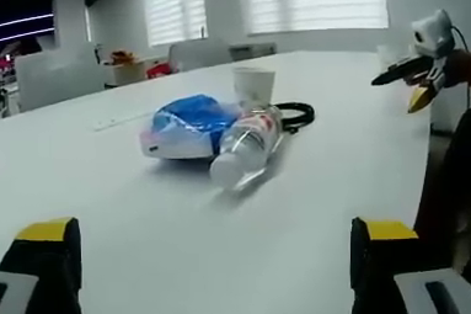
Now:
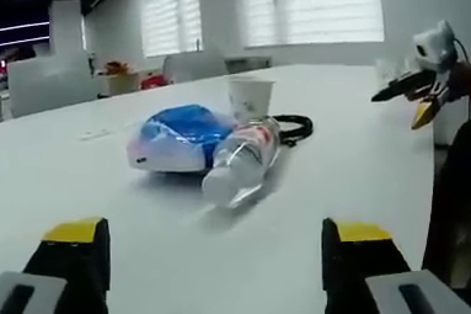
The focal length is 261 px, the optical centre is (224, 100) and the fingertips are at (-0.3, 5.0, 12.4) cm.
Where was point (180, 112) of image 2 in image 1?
[187, 103]
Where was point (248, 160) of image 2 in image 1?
[252, 147]
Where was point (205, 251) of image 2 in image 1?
[214, 231]
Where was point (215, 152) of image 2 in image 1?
[222, 139]
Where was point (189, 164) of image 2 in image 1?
[198, 151]
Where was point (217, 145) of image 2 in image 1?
[223, 133]
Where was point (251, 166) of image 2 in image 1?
[255, 152]
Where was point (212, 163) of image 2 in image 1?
[218, 149]
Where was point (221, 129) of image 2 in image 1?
[227, 118]
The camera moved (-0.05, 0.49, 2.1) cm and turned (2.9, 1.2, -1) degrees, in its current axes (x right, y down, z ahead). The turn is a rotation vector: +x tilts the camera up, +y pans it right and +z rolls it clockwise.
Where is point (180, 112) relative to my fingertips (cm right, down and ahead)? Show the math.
Match in image 1: (187, 103)
Lens distortion: small
Without the rotation = (187, 103) rotated by (-2.9, -1.2, 1) degrees = (181, 116)
Shift in y = 116 - 112 = 4 px, too small to triangulate
Depth by eye ≈ 34.3 cm
Right of the camera ≈ -5.9 cm
Down from the camera ≈ 1.7 cm
From the fingertips = (right, down, depth) - fingertips = (-5.9, 1.7, 34.3) - (-0.3, 5.0, 12.4) = (-5.6, -3.3, 21.9) cm
Between the fingers? no
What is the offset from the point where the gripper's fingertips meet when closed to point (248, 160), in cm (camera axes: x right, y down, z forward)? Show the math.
Match in image 1: (252, 147)
Lens distortion: small
Without the rotation = (252, 147) rotated by (-2.9, -1.2, 1) degrees = (246, 161)
Shift in x = 246 - 248 = -2 px, too small to triangulate
Depth by eye ≈ 25.6 cm
Right of the camera ≈ 2.4 cm
Down from the camera ≈ 6.1 cm
From the fingertips = (right, down, depth) - fingertips = (2.4, 6.1, 25.6) - (-0.3, 5.0, 12.4) = (2.7, 1.1, 13.2) cm
Between the fingers? no
